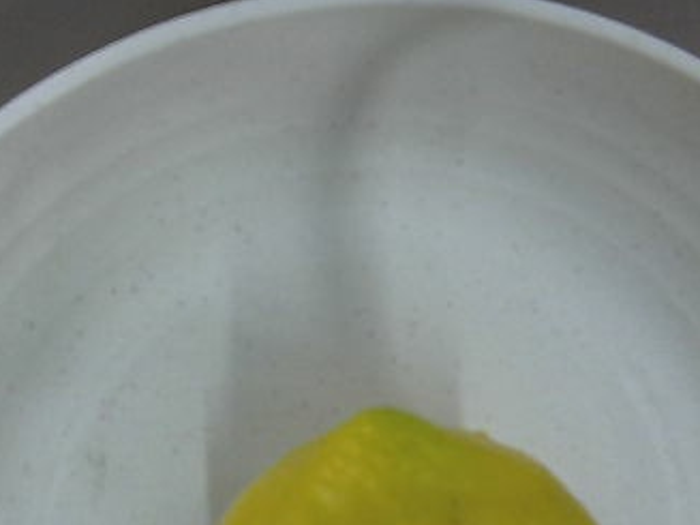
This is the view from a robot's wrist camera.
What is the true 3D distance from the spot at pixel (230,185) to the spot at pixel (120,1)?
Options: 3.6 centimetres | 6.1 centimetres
3.6 centimetres
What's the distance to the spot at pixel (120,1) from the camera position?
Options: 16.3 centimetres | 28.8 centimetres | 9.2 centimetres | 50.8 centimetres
16.3 centimetres
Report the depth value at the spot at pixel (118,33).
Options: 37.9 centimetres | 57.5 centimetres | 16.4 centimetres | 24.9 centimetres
16.4 centimetres
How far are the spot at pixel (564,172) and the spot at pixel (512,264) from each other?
1.8 centimetres
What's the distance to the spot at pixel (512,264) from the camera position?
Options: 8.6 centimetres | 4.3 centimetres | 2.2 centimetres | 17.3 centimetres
17.3 centimetres
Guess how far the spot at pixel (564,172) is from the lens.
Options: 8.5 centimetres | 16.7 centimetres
16.7 centimetres
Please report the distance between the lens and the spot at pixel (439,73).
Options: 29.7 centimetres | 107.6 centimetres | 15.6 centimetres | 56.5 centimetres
15.6 centimetres
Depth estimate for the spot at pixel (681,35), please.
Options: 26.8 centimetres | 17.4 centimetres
17.4 centimetres
